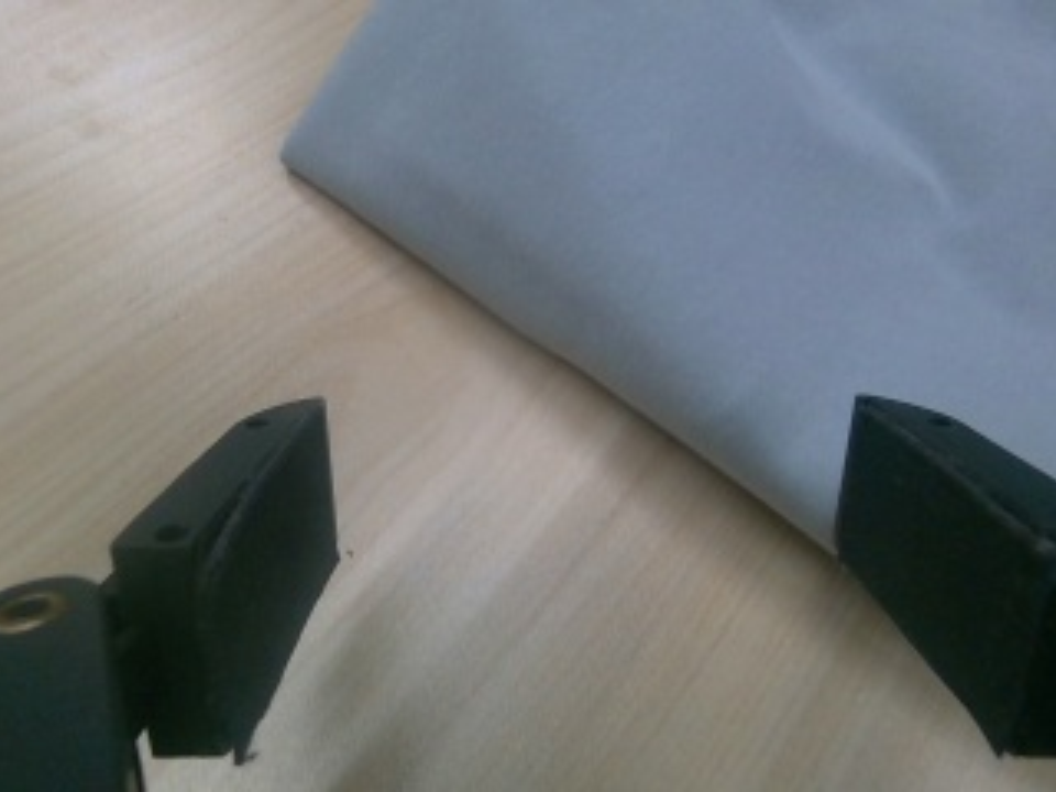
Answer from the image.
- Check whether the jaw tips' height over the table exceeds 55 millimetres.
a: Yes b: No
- b: No
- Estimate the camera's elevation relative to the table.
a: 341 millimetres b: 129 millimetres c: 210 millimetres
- b: 129 millimetres
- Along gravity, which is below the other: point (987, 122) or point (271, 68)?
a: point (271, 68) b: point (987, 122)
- a: point (271, 68)
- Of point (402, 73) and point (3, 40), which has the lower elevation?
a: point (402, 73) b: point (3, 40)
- b: point (3, 40)
